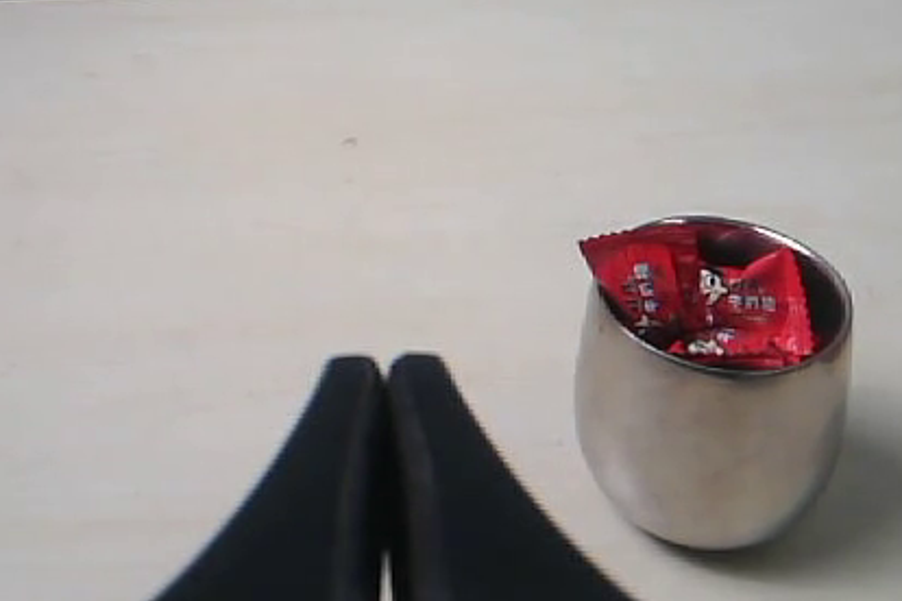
Input: The cup right of the gripper? Yes or no?
Output: Yes.
Input: How far forward must the end effector still travel before its fingertips draw level with the cup (inches)?
Output: Around 5.9in.
